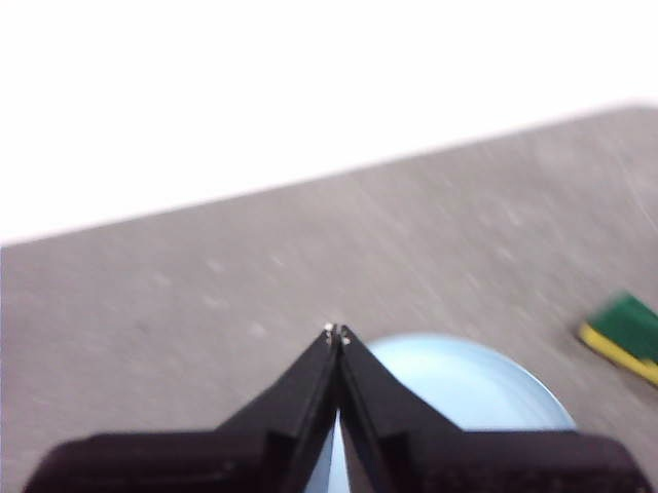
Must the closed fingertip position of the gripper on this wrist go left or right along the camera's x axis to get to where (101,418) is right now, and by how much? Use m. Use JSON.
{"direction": "left", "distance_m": 0.203}

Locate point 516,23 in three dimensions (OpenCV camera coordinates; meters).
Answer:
(0.301, -0.377, 0.787)

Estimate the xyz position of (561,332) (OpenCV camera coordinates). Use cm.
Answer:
(22.2, 8.4, 46.3)

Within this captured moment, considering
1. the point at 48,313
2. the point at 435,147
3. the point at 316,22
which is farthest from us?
the point at 435,147

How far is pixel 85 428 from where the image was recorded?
39.6 centimetres

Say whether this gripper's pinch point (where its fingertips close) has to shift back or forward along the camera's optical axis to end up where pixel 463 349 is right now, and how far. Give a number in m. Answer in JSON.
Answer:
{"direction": "forward", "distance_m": 0.285}

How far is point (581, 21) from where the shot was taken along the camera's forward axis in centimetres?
83.3

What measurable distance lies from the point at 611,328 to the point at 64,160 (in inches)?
26.72

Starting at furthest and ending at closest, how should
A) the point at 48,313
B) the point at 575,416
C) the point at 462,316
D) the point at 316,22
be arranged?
the point at 316,22 → the point at 48,313 → the point at 462,316 → the point at 575,416

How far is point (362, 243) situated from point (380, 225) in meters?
0.054

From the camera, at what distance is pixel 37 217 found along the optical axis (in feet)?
2.151

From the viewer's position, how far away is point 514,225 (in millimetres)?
633

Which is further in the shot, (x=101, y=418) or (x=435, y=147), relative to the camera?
(x=435, y=147)

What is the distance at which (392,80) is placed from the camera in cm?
75.6

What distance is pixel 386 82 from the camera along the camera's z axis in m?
0.754

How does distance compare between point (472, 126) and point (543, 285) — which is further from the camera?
point (472, 126)

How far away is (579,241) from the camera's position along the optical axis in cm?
59.2

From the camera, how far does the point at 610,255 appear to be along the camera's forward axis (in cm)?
56.6

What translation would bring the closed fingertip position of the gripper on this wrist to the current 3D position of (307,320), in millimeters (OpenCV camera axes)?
(-31, 52, 363)

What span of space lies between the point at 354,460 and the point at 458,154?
79.2 centimetres

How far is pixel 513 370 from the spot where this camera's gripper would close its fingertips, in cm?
31.5

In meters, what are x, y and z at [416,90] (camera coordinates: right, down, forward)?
(0.134, -0.262, 0.782)

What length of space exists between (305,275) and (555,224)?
34.3 centimetres

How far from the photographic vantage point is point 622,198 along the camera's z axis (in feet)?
2.215

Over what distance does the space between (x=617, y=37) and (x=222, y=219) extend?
0.805 m

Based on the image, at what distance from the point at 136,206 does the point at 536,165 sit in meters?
0.638
